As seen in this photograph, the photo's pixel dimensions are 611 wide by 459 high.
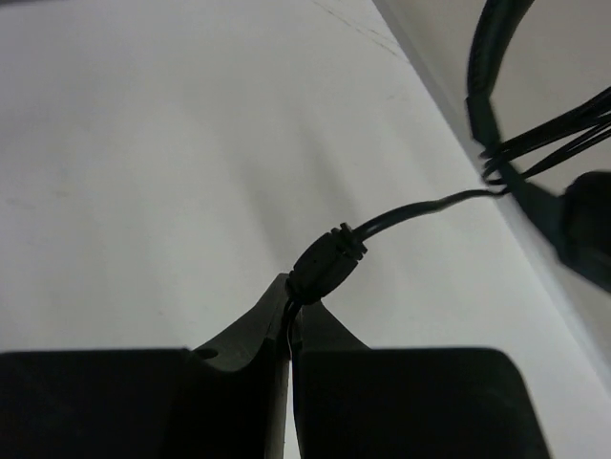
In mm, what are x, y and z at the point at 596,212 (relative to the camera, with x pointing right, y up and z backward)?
(123, 8, -159)

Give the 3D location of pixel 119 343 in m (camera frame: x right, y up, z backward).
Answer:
(-0.203, -0.120, -0.405)

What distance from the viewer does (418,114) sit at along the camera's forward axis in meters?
0.57

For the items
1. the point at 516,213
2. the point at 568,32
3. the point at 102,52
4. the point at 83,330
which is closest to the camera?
the point at 83,330

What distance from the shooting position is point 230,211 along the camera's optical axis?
0.47 meters

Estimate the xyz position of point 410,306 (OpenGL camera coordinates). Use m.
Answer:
(0.130, -0.094, -0.478)

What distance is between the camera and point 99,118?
1.576 ft

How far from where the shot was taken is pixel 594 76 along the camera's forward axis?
0.42 metres

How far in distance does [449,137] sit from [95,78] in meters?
0.51

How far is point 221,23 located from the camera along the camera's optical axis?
561 millimetres

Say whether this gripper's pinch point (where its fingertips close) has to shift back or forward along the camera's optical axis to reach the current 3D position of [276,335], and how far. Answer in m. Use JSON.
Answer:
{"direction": "back", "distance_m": 0.059}

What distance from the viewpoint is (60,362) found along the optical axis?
0.111 feet

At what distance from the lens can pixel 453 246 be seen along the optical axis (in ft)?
1.69

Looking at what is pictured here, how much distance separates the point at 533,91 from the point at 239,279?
452 mm

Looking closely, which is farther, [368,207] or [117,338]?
[368,207]

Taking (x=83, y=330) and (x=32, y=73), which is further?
(x=32, y=73)

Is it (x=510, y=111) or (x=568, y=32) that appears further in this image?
(x=510, y=111)

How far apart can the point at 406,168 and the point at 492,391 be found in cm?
53.5

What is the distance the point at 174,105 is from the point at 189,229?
17.7 cm

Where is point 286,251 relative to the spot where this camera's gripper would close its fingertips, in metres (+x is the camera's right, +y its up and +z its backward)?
(-0.020, -0.005, -0.322)

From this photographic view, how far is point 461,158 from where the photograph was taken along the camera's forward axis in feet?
1.85

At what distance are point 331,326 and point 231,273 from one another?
373 millimetres

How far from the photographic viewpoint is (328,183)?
1.676 ft

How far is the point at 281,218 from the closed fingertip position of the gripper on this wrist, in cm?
33.7

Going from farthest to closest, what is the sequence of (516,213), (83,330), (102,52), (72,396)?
(516,213) > (102,52) > (83,330) > (72,396)

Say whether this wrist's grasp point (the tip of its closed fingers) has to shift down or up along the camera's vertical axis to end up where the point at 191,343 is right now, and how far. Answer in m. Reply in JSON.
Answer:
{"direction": "down", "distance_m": 0.105}

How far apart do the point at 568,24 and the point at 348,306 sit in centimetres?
41.4
